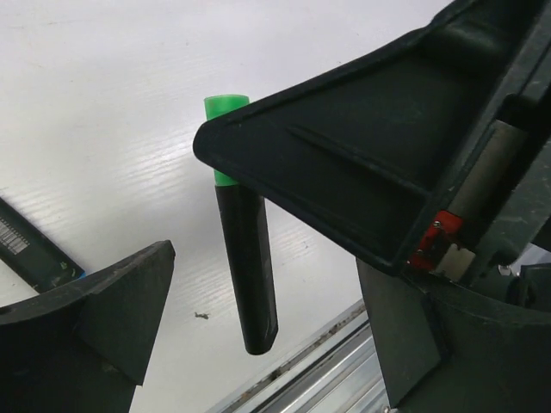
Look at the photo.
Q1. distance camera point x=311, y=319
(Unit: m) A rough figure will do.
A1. Approximately 0.32 metres.

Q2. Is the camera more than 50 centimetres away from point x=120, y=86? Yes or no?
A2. No.

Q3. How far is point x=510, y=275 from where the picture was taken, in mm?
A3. Approximately 363 millimetres.

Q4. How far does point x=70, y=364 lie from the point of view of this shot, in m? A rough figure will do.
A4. Approximately 0.08 metres.

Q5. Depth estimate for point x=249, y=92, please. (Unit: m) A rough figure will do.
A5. Approximately 0.31 metres.

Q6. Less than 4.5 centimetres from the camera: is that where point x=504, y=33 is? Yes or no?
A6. No.

